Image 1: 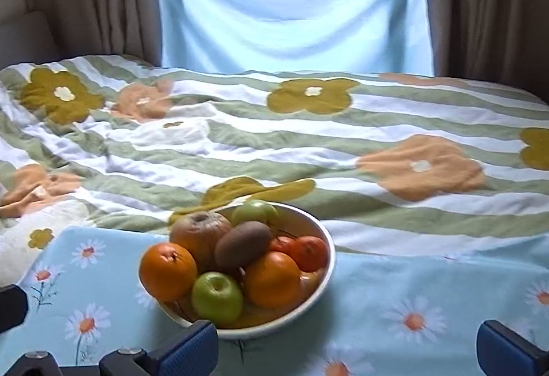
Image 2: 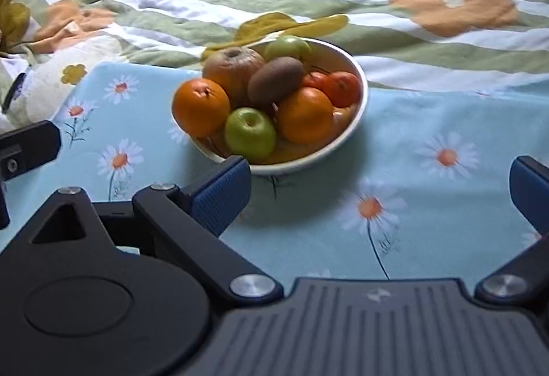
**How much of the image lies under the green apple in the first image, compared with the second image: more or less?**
Less.

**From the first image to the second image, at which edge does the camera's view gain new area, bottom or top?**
Bottom.

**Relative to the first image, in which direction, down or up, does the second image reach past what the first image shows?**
Down.

